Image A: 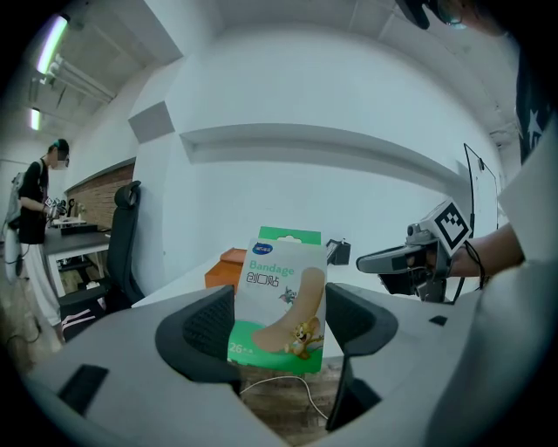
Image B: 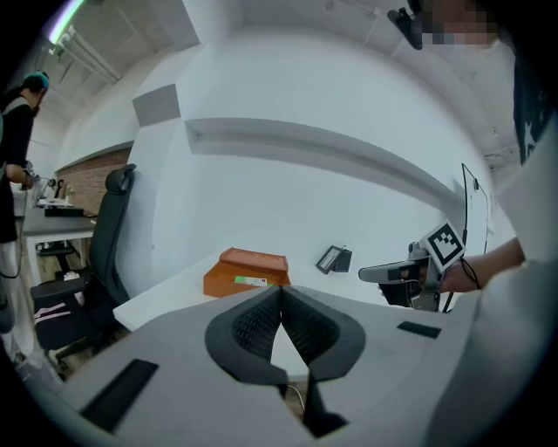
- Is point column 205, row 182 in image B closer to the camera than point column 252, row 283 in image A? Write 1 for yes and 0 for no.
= 0
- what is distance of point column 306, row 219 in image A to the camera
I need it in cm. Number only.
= 79.8
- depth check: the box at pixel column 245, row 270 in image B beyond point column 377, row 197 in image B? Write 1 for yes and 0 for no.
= 0
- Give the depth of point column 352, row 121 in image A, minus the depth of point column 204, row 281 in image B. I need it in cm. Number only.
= 28.3
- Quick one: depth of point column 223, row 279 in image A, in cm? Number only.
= 37.3
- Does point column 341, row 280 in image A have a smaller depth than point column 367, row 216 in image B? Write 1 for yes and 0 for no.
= 1
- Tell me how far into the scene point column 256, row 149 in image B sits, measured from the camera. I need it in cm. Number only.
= 76.0
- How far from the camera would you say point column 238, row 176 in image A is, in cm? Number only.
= 80.8
